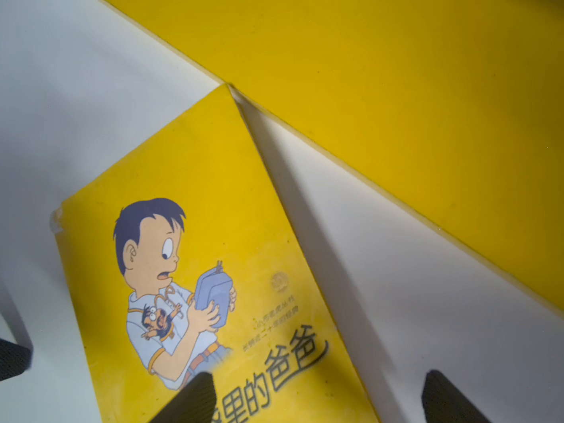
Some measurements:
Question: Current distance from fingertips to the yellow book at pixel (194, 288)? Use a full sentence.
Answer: Right now, the yellow book at pixel (194, 288) is 8.5 centimetres from the gripper tips.

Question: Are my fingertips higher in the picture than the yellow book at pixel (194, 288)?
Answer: No.

